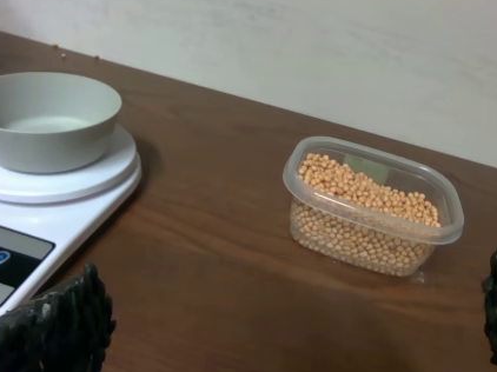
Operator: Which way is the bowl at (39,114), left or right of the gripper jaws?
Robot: left
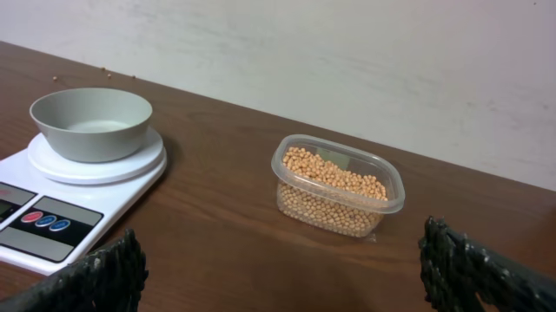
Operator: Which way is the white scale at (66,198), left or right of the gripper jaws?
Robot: left
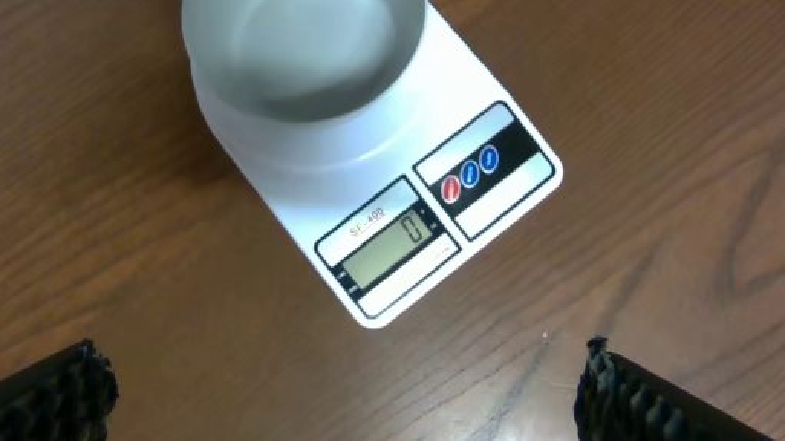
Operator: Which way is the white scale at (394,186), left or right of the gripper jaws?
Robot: right
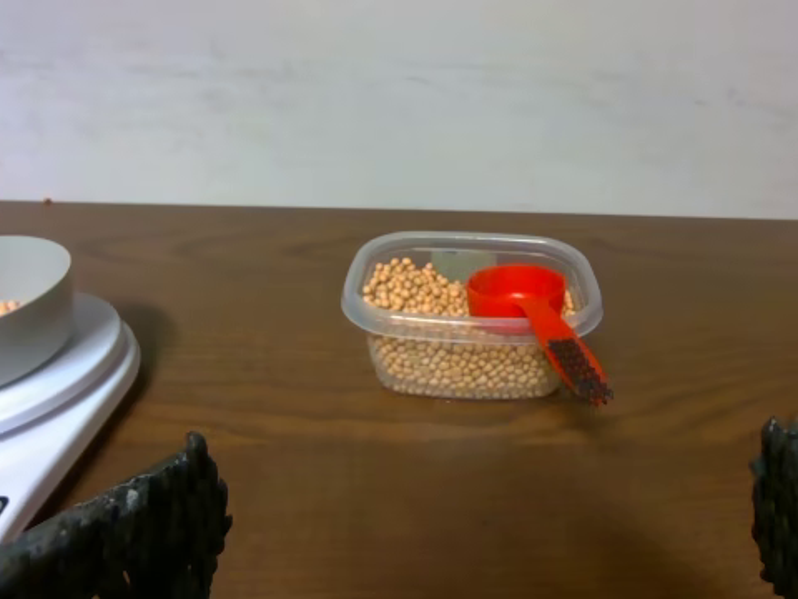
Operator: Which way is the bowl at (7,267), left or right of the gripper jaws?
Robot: left
